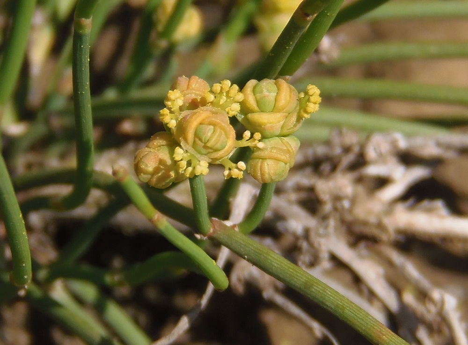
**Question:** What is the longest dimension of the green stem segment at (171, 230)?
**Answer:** 15 millimeters

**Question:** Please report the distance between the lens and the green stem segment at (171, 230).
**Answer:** 61 millimeters

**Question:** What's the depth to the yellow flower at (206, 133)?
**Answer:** 57 millimeters

